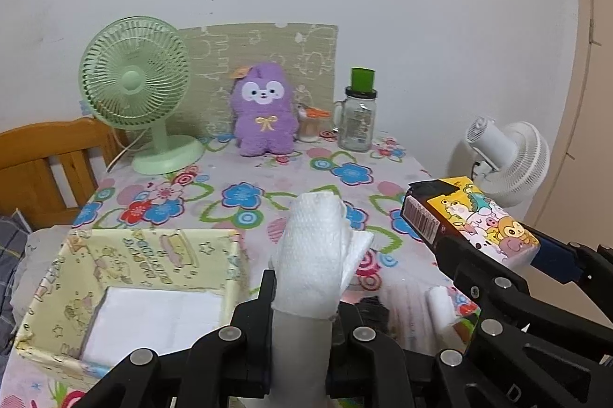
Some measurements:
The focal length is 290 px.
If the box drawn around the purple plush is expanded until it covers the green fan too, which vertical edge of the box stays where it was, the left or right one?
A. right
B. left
A.

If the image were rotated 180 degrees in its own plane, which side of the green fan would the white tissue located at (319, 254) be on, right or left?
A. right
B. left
B.

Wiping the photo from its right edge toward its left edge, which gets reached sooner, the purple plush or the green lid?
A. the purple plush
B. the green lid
B.

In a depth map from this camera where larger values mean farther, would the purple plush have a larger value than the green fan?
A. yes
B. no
A.

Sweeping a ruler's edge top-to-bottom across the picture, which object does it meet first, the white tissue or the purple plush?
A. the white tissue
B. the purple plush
B.

